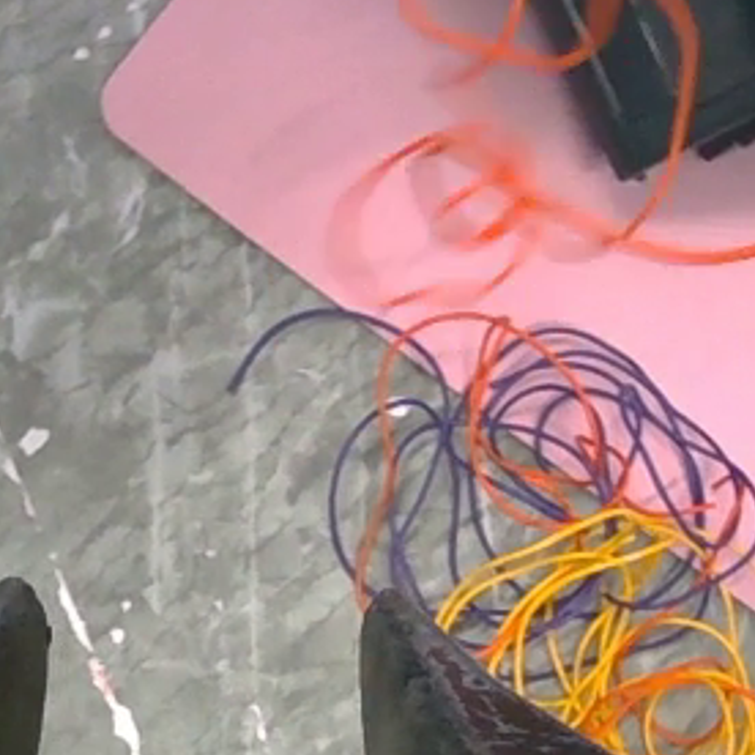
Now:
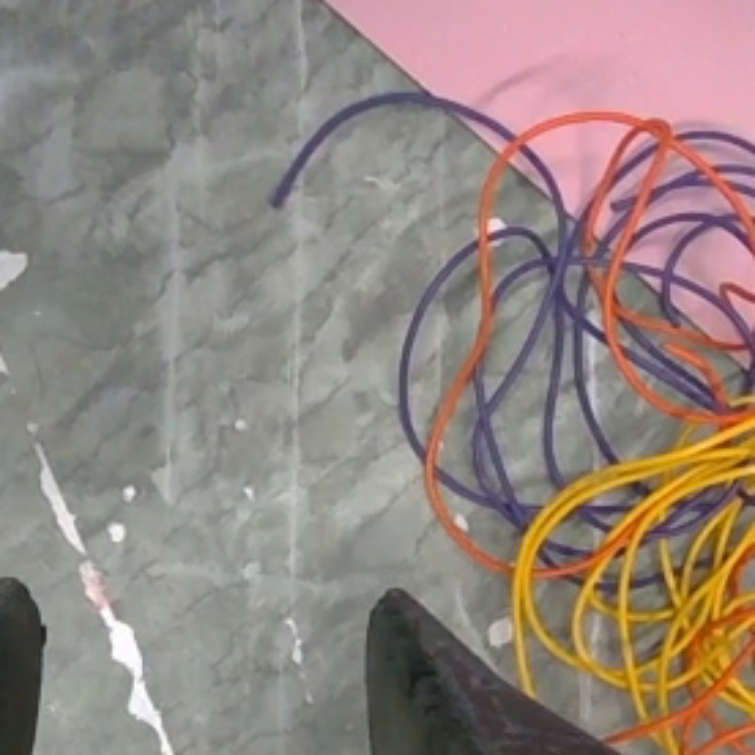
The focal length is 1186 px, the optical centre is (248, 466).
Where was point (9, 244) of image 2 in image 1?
[36, 423]
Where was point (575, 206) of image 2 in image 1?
[460, 385]
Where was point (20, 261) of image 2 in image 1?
[44, 435]
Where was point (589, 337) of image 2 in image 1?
[481, 484]
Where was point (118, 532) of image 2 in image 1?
[119, 635]
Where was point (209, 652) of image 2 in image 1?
[191, 730]
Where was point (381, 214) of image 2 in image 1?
[312, 396]
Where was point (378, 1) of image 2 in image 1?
[301, 246]
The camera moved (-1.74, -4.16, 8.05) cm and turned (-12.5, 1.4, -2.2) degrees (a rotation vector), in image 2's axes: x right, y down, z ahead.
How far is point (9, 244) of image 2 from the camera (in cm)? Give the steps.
In image 1: (36, 423)
Lens distortion: small
With the camera's turn undone = (36, 423) rotated by (12.5, -1.4, 2.2) degrees = (5, 148)
Disparity in y = 148 - 244 = -96 px
Pixels from centre = 148 - 466 = -318 px
Depth = (focal length * move down - pixels from centre * move ahead) / disparity = (1186 * (-4.16) - (-318) * 8.05) / (-96) = (-4933.76 - (-2559.9)) / (-96) = -2373.86 / (-96) = 24.7 cm
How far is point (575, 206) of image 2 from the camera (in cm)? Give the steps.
In image 1: (460, 385)
Lens distortion: small
With the camera's turn undone = (460, 385) rotated by (12.5, -1.4, 2.2) degrees = (446, 126)
Disparity in x = 446 - 575 = -129 px
Pixels from centre = 446 - 248 = 198 px
Depth = (focal length * move right - pixels from centre * move ahead) / disparity = (1186 * (-1.74) - 198 * 8.05) / (-129) = (-2063.64 - 1593.9) / (-129) = -3657.54 / (-129) = 28.4 cm
